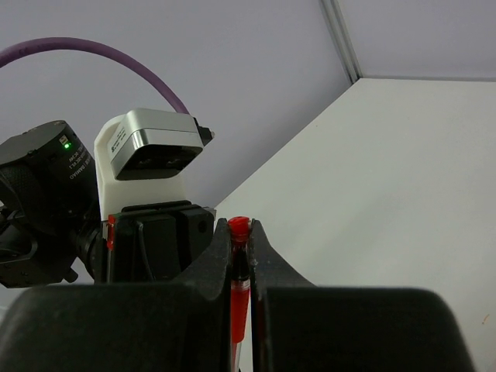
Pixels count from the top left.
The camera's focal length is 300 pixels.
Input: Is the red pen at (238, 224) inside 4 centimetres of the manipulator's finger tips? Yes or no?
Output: Yes
